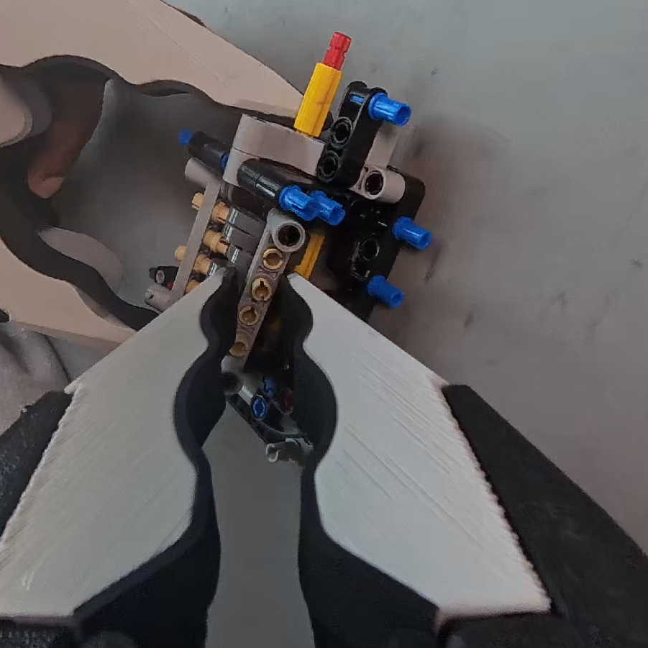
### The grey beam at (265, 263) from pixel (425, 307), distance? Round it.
0.04 meters

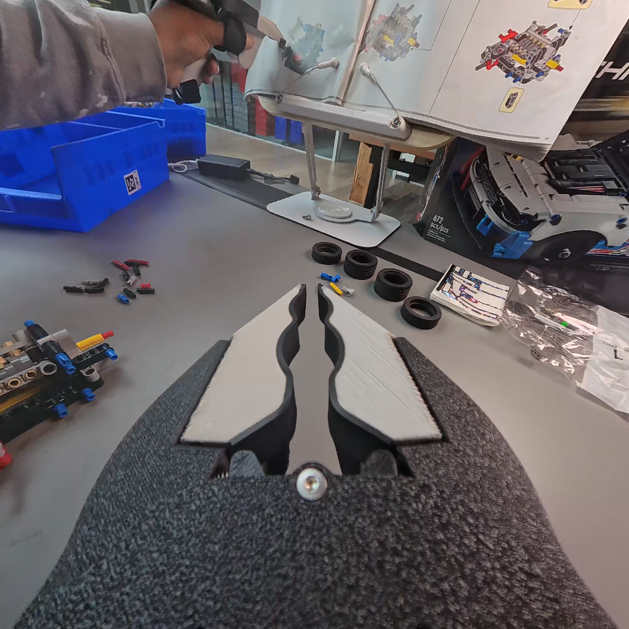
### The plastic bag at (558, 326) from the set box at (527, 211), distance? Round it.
0.16 meters

